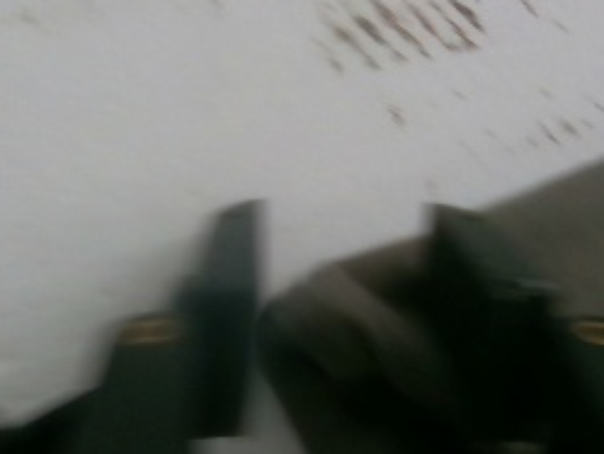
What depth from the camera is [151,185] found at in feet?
0.379

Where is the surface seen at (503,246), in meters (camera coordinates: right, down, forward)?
(0.033, 0.003, 0.087)

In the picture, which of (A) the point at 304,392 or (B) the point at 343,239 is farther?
(B) the point at 343,239

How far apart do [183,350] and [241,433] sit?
0.030 metres

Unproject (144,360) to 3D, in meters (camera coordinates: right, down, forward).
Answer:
(-0.019, 0.016, 0.063)

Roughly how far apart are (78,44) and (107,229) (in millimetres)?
53

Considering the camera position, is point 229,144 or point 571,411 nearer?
point 571,411

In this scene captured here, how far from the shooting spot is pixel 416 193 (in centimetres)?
13.8

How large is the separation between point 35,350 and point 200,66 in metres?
0.081

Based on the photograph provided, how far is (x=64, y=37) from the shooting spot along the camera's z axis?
0.129 m

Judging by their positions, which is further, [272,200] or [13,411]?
[272,200]

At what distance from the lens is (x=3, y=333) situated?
0.092 meters

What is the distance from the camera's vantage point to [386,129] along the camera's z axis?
5.77 inches

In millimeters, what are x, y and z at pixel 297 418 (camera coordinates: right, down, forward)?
(-1, 31, 84)

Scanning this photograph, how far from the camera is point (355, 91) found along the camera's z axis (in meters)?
0.151

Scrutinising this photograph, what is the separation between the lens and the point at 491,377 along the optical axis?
3.11 inches

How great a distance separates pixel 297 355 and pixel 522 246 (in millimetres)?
66

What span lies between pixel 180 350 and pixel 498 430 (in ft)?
0.167

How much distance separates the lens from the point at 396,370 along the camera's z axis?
90 mm

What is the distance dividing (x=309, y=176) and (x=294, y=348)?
0.053m

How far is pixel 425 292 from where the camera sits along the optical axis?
0.100 metres

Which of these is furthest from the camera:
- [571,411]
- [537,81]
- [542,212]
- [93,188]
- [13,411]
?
[537,81]

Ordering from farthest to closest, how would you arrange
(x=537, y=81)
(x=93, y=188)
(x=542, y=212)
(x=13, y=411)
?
(x=537, y=81), (x=542, y=212), (x=93, y=188), (x=13, y=411)
